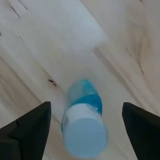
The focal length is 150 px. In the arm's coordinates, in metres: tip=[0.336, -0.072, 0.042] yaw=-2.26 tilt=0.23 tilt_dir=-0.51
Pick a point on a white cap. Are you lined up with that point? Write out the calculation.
White cap: at (83, 118)
Going straight down, the gripper lands at: (87, 107)
Error right in the picture: about -0.003 m
Error up in the picture: about 0.005 m, ignoring height (the point only appears below the landing spot because of the viewpoint)
Picture right, in the arm's axes = (cos(yaw), sin(yaw)) = (cos(-2.26), sin(-2.26)) = (-0.636, -0.772)
Picture up, in the arm's axes = (-sin(yaw), cos(yaw)) = (0.772, -0.636)
Move = error right * picture right + error up * picture up = -0.003 * (-0.636, -0.772) + 0.005 * (0.772, -0.636) = (0.006, -0.001) m
Goal = tip + move = (0.336, -0.072) + (0.006, -0.001) = (0.342, -0.073) m
Distance to move = sqrt(0.006^2 + (-0.001)^2) = 0.006 m
Lined up (within 0.02 m)? 0.006 < 0.02, so yes
